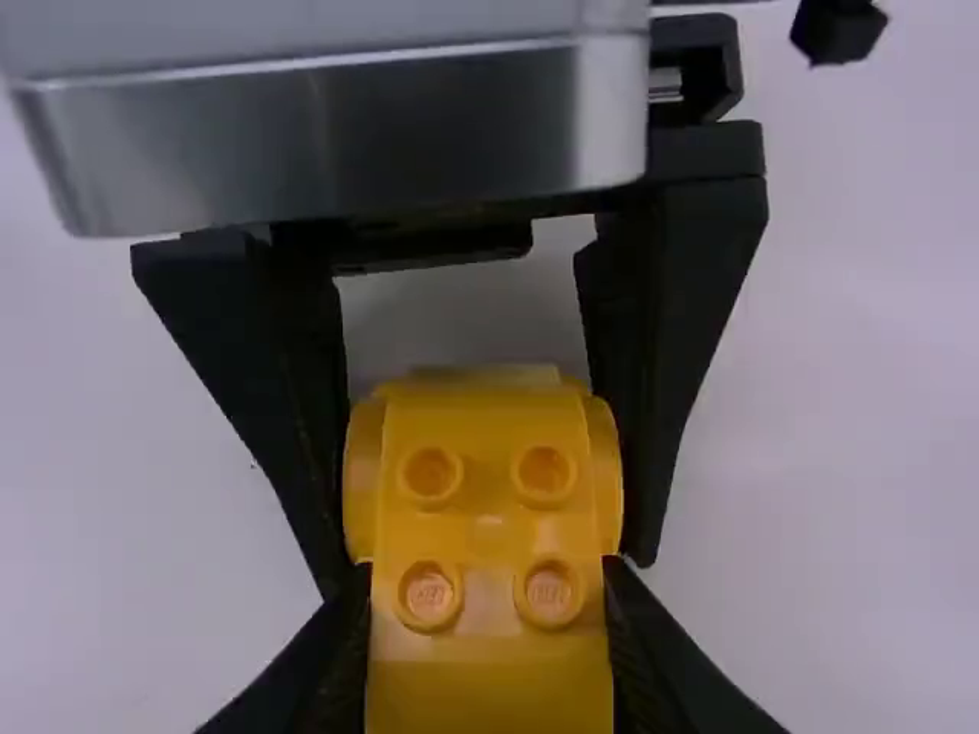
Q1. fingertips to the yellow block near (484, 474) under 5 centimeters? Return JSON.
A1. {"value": true}

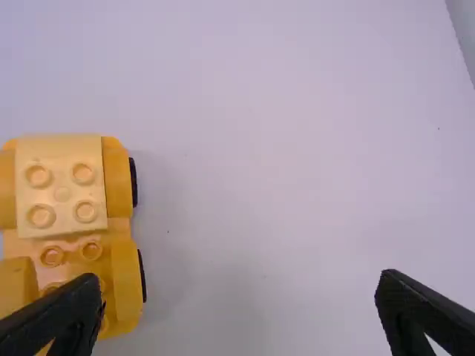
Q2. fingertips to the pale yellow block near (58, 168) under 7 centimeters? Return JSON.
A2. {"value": false}

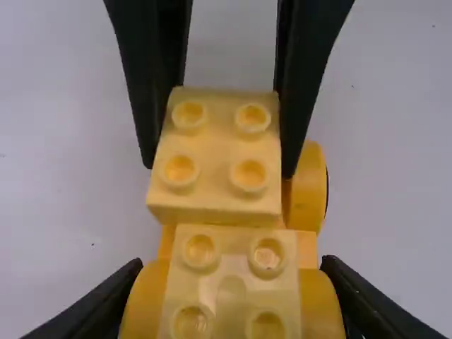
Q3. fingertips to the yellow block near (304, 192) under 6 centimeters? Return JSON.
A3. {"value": true}

